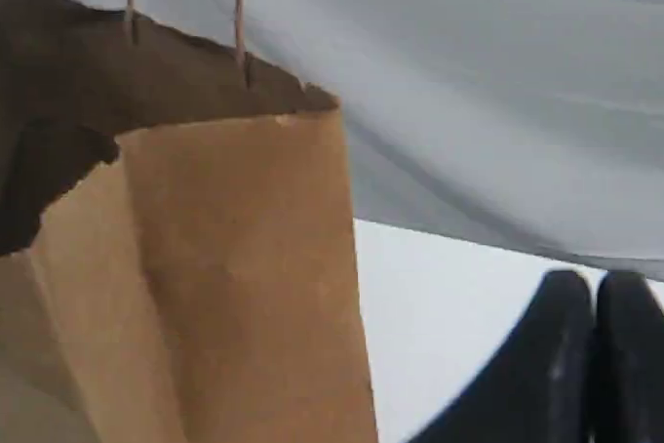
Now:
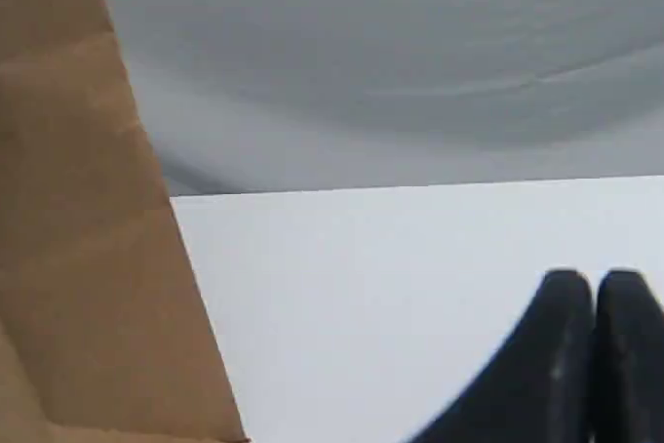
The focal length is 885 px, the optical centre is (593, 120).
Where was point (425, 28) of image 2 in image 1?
[620, 47]
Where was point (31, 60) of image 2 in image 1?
[275, 253]
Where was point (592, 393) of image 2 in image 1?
on the gripper
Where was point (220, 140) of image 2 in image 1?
[407, 109]
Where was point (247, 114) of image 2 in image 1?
[435, 91]
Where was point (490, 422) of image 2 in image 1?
on the gripper
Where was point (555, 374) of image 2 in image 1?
on the gripper
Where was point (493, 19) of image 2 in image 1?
out of view
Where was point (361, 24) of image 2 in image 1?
[559, 31]
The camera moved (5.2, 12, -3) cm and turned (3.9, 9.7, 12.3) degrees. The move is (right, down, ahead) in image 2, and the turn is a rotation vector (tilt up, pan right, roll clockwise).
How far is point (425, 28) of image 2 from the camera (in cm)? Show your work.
In image 1: (620, 47)
Lens distortion: small
With the camera's turn undone = (620, 47) rotated by (-3.9, -9.7, -12.3) degrees = (461, 119)
Parallax in y = 119 - 28 = 91 px
Pixels from centre = 119 - 120 = -1 px
Depth = (focal length * move down - pixels from centre * move ahead) / parallax = (885 * 12 - (-1) * (-3)) / 91 = (10620 - 3) / 91 = 10617 / 91 = 116.7 cm
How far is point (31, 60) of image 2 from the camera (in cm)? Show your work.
In image 1: (275, 253)
Lens distortion: small
With the camera's turn undone = (275, 253) rotated by (-3.9, -9.7, -12.3) degrees = (135, 416)
Parallax in y = 416 - 60 = 356 px
Pixels from centre = 416 - 120 = 296 px
Depth = (focal length * move down - pixels from centre * move ahead) / parallax = (885 * 12 - 296 * (-3)) / 356 = (10620 - (-888)) / 356 = 11508 / 356 = 32.3 cm
